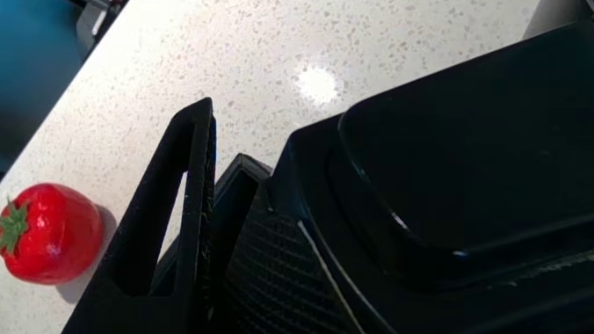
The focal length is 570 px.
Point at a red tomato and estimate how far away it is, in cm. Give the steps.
Position in the image: (49, 223)
Endpoints: (49, 184), (49, 283)
Size in the image = 283 - 184 = 99 px
Physical size ≈ 7.4 cm
Depth = focal length × physical size / size in the image = 570 × 7.4 / 99 = 42.6 cm
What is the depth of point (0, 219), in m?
0.437
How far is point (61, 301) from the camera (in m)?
0.467
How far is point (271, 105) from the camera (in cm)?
41.1
